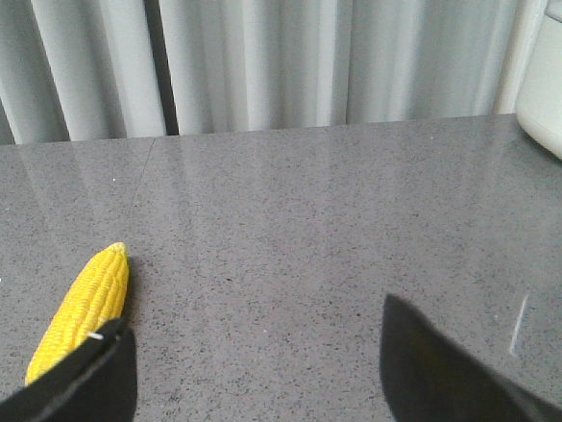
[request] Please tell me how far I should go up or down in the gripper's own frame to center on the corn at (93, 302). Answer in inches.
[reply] down by 5 inches
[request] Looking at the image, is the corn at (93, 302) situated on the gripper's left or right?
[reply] left
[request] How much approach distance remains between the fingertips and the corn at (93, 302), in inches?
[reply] 9 inches
